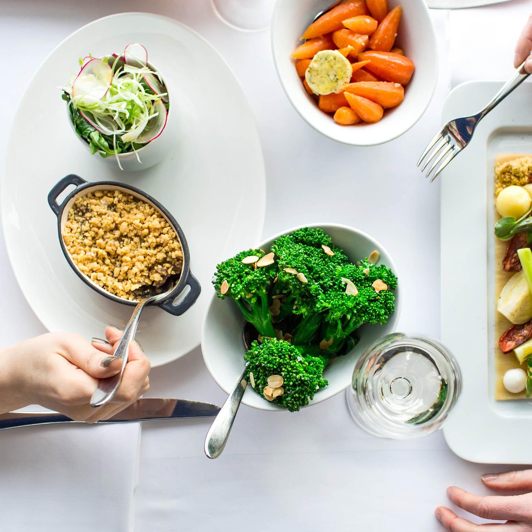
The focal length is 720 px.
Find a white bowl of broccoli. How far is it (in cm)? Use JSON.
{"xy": [302, 314], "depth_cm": 61.9}
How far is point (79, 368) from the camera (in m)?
0.581
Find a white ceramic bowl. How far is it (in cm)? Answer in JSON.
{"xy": [232, 324], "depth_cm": 63.8}
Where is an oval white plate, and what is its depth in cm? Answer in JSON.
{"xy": [169, 180], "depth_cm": 66.6}
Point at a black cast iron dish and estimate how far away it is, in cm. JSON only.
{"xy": [143, 196], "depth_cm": 63.0}
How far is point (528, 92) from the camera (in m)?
0.680
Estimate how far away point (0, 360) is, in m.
0.624
